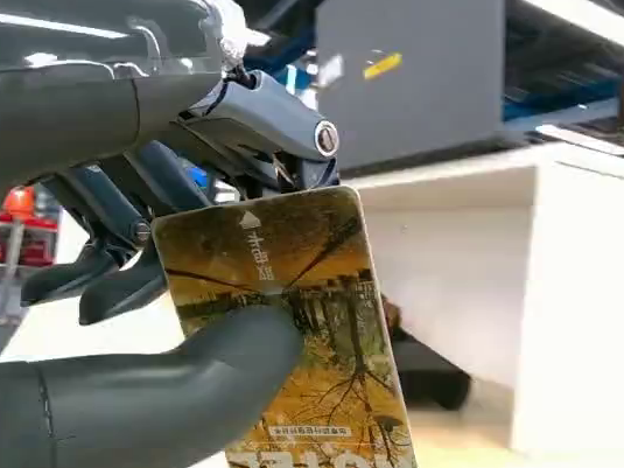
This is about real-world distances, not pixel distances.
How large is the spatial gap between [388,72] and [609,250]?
333 millimetres

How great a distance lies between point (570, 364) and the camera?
404mm

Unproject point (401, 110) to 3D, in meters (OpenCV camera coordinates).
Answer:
(0.106, -0.146, 0.598)

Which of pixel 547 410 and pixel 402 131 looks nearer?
pixel 547 410

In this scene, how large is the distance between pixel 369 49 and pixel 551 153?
33.0cm

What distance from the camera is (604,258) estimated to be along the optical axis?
41.9 cm

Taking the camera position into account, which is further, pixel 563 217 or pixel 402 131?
pixel 402 131

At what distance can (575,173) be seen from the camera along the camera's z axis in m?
0.410

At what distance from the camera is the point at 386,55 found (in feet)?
2.065

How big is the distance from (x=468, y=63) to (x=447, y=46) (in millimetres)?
42

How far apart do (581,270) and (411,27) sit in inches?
13.31

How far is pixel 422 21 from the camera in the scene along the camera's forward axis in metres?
0.569

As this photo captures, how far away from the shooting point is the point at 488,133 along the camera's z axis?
0.481m

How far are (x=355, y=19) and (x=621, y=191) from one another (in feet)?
1.391

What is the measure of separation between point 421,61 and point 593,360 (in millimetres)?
353

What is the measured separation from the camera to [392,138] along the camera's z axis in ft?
2.021

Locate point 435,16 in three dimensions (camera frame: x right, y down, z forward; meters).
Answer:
(0.133, -0.235, 0.548)

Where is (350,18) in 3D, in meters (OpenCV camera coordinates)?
(0.053, -0.302, 0.707)

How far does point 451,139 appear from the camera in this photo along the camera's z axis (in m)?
0.524

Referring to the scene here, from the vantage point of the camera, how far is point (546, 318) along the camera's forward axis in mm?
395
